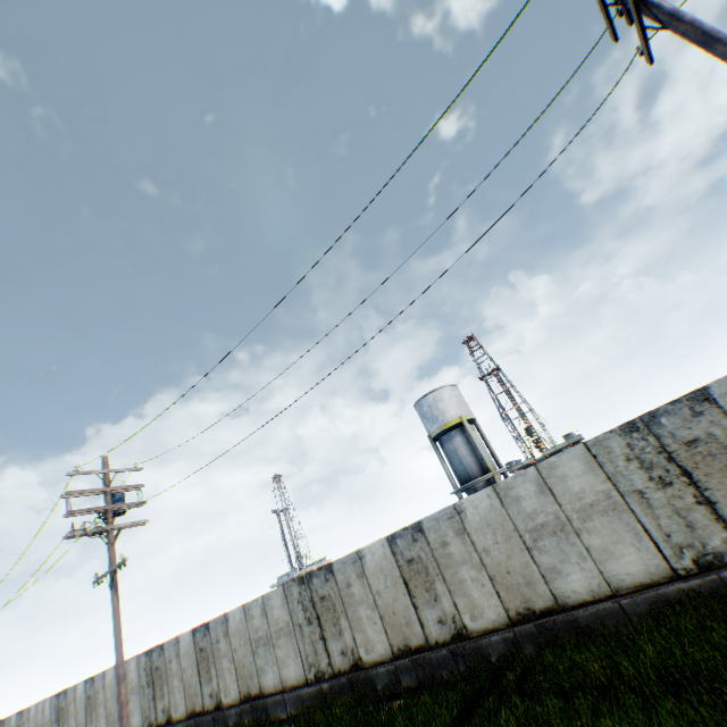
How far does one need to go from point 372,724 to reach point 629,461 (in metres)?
8.44

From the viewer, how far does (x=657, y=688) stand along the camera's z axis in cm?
516

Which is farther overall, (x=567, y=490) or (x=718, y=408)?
(x=567, y=490)

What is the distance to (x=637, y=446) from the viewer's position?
310 inches

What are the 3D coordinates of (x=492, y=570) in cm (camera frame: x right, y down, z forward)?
(323, 520, 912)

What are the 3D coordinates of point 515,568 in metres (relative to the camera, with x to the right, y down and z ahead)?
(3.69, 4.98, 8.84)

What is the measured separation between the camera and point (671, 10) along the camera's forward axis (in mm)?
4953

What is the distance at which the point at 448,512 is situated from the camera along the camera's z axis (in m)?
10.0

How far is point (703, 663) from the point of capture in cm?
509

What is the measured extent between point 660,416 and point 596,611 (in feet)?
14.4

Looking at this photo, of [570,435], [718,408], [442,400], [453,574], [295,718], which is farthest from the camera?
[570,435]

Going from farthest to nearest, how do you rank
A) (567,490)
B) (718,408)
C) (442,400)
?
1. (442,400)
2. (567,490)
3. (718,408)

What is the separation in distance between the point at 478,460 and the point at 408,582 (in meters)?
18.8

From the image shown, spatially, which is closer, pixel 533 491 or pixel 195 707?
pixel 533 491

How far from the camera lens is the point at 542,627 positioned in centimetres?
829

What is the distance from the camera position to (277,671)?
1247 centimetres

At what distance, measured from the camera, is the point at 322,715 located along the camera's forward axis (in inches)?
385

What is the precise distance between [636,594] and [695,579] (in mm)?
1081

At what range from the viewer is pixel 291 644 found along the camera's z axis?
12.3m

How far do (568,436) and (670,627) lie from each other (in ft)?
221

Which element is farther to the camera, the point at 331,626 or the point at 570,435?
the point at 570,435

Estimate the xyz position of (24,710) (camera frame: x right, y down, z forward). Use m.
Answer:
(-22.33, 22.85, 23.94)

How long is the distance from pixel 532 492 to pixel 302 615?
28.9 feet
